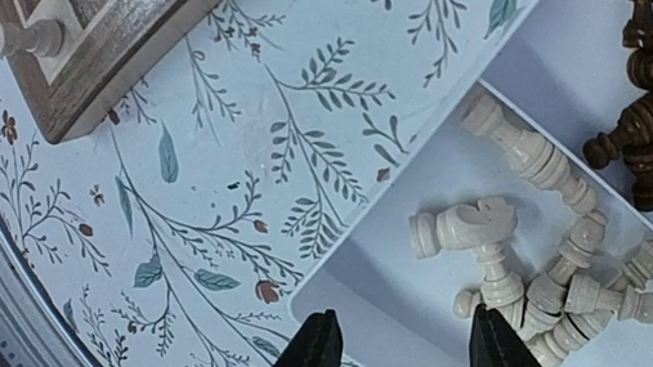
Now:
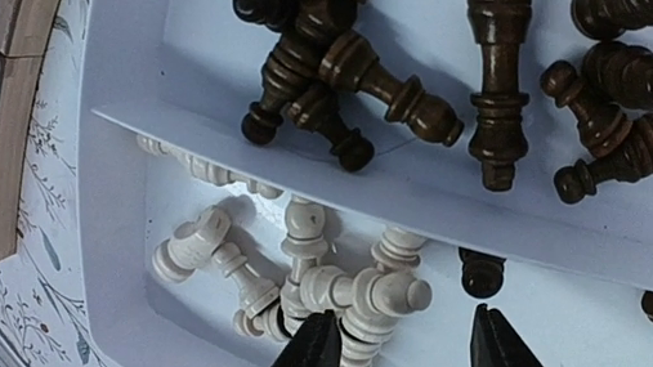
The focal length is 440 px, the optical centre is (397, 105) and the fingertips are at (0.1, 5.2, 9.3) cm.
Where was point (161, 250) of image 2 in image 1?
[430, 226]
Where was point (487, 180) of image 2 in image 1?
out of view
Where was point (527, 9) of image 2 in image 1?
out of view
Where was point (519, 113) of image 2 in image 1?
out of view
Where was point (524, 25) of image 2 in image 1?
out of view
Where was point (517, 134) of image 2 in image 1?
out of view
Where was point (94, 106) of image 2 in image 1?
[478, 78]
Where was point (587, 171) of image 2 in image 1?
out of view
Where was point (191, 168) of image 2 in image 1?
[511, 160]
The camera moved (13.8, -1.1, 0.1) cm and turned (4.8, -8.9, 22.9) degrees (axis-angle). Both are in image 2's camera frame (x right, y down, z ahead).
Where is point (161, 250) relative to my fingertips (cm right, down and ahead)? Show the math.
In image 1: (430, 226)
Lens distortion: too large to triangulate
Depth ≈ 14.1 cm
Right of the camera ≈ -8.7 cm
Down from the camera ≈ 5.4 cm
Offset = (right, down, depth) − fingertips = (-8.7, 5.4, 14.1) − (0.1, 5.2, 9.3) = (-8.8, 0.2, 4.8) cm
Between the fingers? no
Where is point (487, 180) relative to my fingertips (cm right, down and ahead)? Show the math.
In image 1: out of view, so can't triangulate
Depth ≈ 11.6 cm
Right of the camera = (x − centre x) × depth / focal length = (487 − 397) × 11.6 / 440 = 2.4 cm
Down from the camera = (y − centre y) × depth / focal length = (180 − 105) × 11.6 / 440 = 2.0 cm
Offset = (right, down, depth) − fingertips = (2.4, 2.0, 11.6) − (0.1, 5.2, 9.3) = (2.3, -3.2, 2.3) cm
Between the fingers? no
